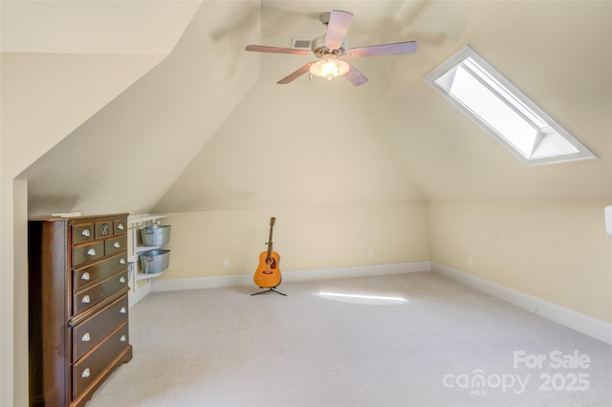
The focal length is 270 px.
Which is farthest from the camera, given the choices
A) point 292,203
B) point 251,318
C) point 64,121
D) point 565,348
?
point 292,203

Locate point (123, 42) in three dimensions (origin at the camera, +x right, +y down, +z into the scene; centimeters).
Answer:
(-98, -87, 145)

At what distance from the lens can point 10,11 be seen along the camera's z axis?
135 centimetres

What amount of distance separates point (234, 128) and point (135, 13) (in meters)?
1.74

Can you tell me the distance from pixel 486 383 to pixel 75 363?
8.40ft

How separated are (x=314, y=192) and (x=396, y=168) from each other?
4.21 feet

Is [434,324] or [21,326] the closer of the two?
[21,326]

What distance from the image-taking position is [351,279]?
429 centimetres

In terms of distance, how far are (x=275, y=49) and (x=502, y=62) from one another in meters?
1.58

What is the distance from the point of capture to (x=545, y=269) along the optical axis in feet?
9.05

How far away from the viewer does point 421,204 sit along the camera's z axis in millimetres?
4703

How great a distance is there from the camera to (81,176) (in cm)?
185

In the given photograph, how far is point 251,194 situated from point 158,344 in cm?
216

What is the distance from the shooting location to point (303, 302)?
3.36 metres

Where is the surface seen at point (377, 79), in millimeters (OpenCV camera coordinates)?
(744, -1292, 2805)

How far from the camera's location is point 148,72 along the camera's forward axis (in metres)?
1.51

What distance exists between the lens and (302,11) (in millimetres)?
2031

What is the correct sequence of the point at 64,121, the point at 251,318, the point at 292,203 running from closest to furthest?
the point at 64,121
the point at 251,318
the point at 292,203

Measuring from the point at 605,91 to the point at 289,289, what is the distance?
358cm

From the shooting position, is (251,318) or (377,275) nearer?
(251,318)

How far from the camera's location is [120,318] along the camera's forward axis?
2.08m

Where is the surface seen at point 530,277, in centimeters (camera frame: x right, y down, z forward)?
(243, 80, 291)

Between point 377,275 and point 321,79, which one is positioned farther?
point 377,275
